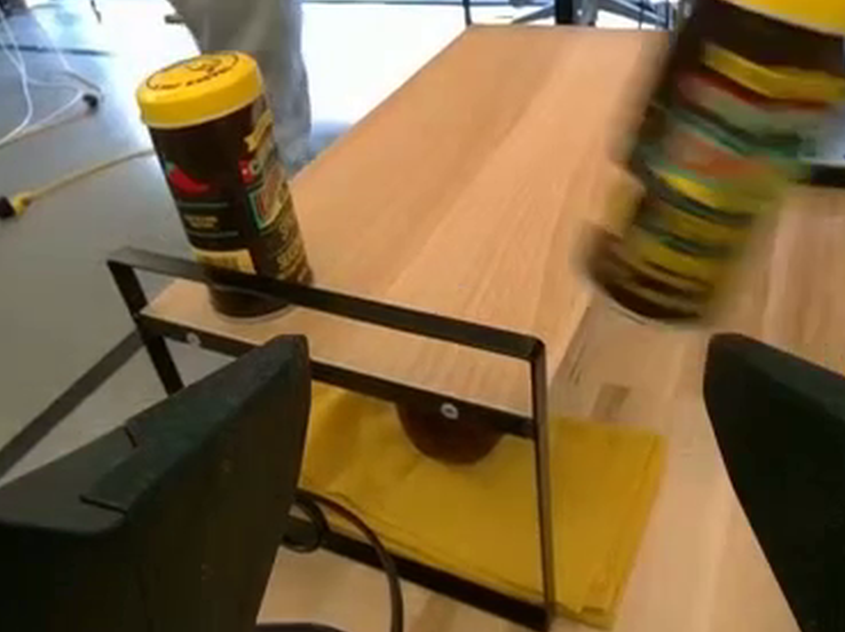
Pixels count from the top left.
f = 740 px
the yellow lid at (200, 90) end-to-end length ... 5 cm
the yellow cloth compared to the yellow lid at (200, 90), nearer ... the yellow lid
